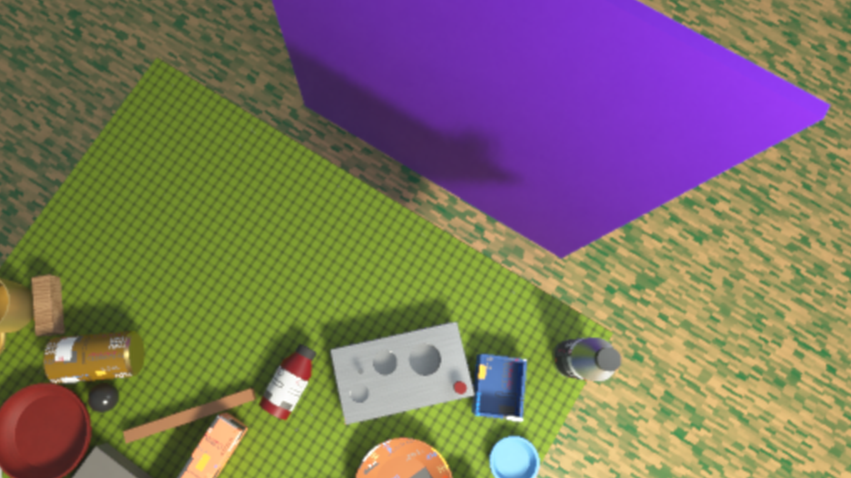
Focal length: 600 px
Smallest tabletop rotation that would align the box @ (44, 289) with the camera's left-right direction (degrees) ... 79 degrees
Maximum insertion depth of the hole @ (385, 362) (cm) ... 2.1 cm
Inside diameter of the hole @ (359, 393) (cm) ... 2.8 cm
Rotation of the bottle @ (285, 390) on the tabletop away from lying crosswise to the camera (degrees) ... 62 degrees
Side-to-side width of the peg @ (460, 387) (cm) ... 1.8 cm
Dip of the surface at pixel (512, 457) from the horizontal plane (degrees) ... 0 degrees
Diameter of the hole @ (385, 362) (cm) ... 3.6 cm
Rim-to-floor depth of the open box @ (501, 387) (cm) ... 3.5 cm
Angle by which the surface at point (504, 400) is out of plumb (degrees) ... 90 degrees
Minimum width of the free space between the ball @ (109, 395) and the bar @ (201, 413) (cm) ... 3.7 cm
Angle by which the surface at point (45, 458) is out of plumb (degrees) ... 89 degrees
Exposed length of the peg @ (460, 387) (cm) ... 1.9 cm
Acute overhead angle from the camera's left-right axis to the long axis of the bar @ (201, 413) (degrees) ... 19 degrees
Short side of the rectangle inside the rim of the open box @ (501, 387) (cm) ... 5.9 cm
